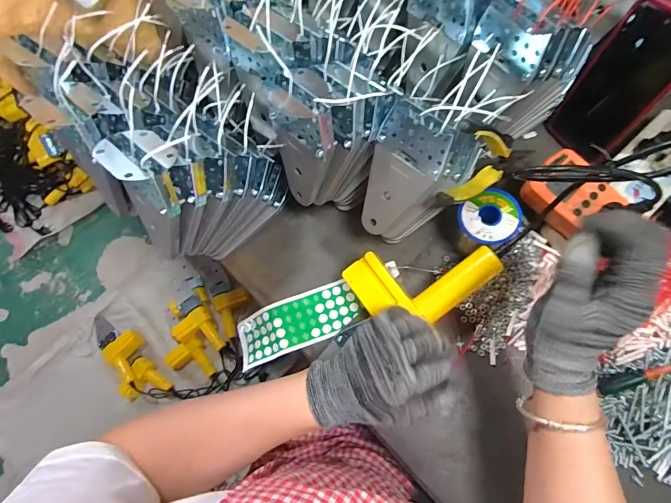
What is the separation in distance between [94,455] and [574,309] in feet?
1.273

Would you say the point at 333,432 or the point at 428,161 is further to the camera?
the point at 333,432

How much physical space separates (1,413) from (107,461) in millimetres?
1341

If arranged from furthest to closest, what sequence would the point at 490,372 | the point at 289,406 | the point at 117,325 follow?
the point at 117,325
the point at 490,372
the point at 289,406

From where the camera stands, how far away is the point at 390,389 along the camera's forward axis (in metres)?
0.309

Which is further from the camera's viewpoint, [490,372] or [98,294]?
[98,294]

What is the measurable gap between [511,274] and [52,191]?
155.4 cm

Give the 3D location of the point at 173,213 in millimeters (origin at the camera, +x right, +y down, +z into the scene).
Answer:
(-140, -33, 344)

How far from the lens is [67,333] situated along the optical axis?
1286mm

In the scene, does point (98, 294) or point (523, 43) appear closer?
point (523, 43)

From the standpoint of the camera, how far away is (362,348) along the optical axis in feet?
1.101

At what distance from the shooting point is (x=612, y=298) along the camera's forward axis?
9.79 inches

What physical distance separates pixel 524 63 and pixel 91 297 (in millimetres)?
1473

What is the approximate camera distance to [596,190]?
15.19 inches

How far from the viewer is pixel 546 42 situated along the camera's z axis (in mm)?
307

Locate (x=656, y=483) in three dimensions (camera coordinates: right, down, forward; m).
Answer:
(0.339, 0.244, 0.369)

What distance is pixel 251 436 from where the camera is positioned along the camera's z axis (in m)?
0.361

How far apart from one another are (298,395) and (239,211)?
0.204 m

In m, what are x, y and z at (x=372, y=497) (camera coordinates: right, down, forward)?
(0.033, 0.208, 0.313)

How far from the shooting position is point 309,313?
17.96 inches

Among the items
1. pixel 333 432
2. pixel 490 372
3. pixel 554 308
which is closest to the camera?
pixel 554 308

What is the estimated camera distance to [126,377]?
1.169 metres

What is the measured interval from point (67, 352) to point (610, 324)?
4.868 ft
